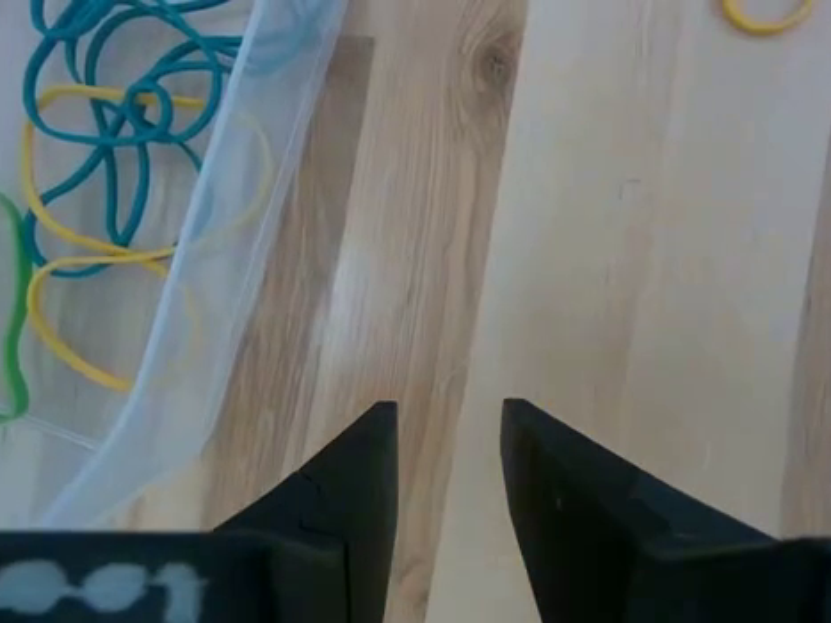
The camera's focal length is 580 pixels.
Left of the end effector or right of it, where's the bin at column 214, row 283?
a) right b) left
b) left
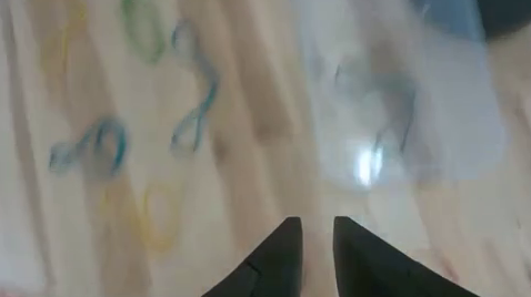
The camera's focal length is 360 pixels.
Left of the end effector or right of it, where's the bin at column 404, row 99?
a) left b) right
b) right
